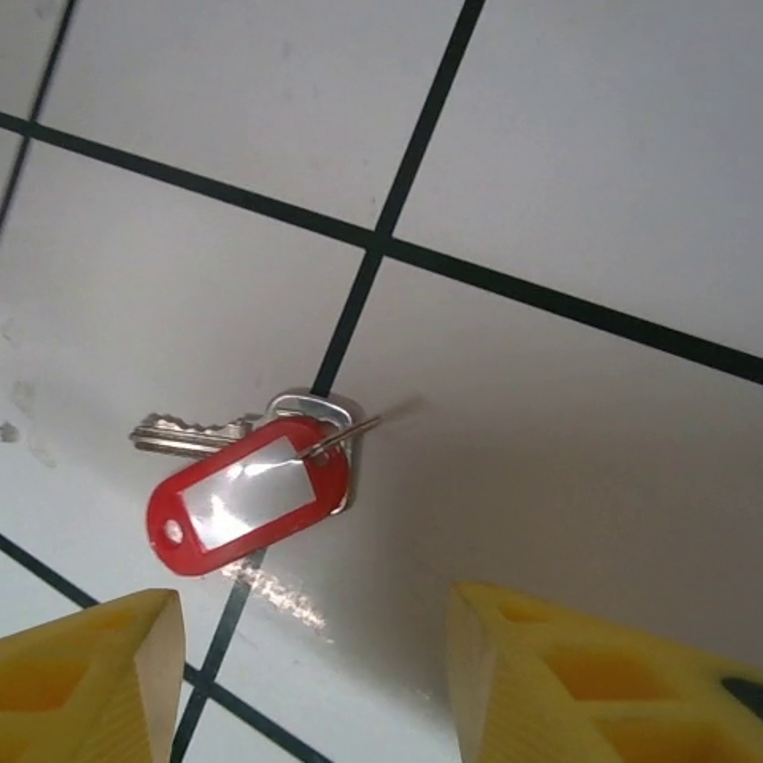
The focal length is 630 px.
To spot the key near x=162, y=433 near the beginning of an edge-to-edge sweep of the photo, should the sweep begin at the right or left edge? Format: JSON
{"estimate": "left"}
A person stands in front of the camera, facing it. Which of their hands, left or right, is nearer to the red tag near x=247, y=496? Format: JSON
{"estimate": "right"}
